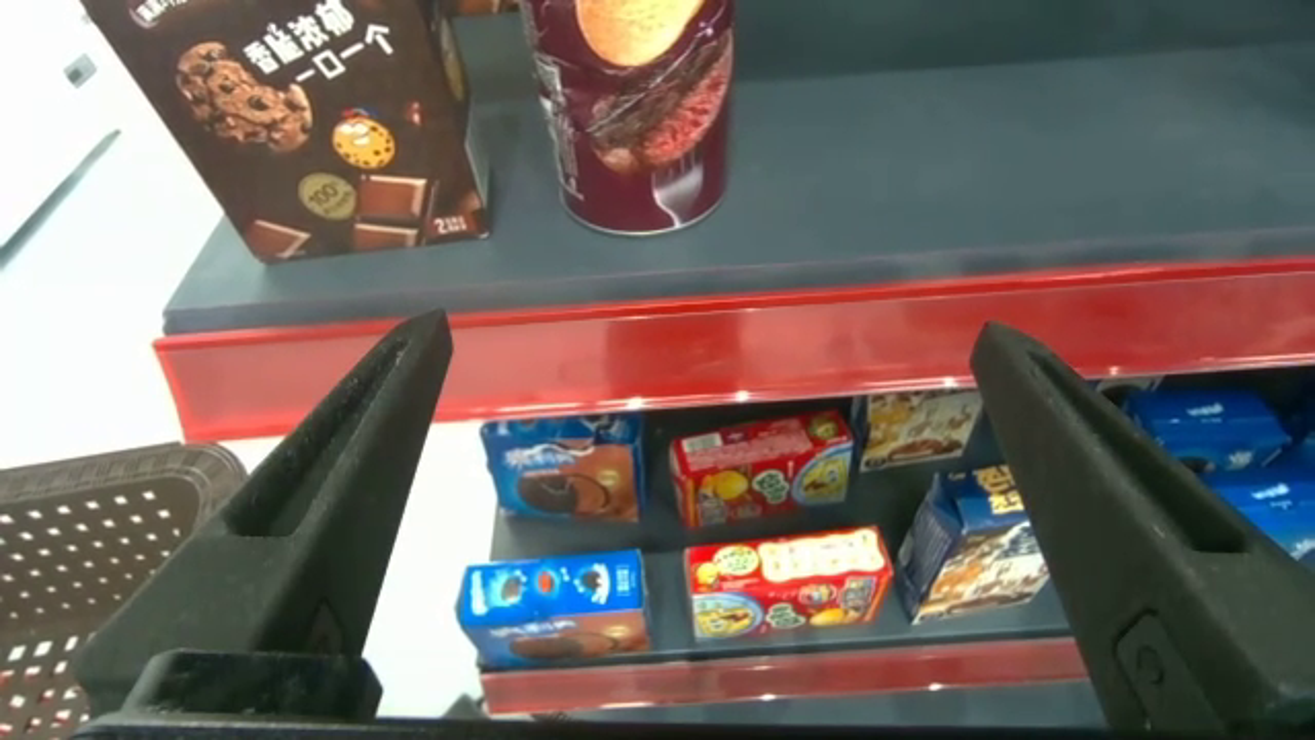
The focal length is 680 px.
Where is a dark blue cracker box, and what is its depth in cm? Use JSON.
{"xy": [549, 609], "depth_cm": 49.3}
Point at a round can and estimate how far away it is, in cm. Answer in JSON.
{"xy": [631, 54], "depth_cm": 20.2}
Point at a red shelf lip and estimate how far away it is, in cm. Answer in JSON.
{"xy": [1007, 660], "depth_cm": 55.7}
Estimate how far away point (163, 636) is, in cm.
6.5
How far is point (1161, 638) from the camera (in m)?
0.079
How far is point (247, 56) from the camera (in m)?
0.196
